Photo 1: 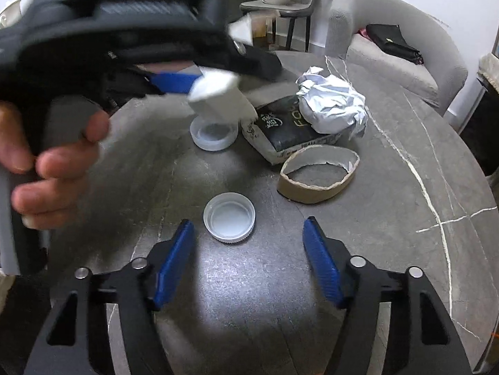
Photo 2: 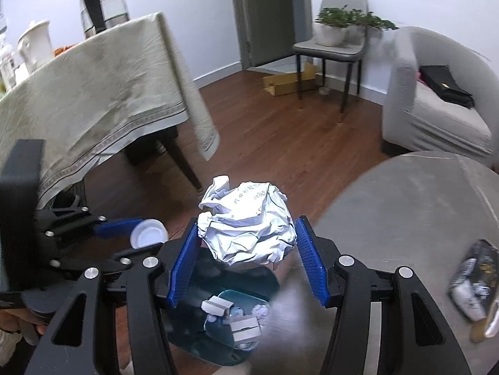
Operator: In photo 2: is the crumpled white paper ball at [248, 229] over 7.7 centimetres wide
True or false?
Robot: False.
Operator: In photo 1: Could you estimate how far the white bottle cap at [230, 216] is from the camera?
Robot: 13.2 centimetres.
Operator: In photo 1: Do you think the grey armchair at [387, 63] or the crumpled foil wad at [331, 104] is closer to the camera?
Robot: The crumpled foil wad.
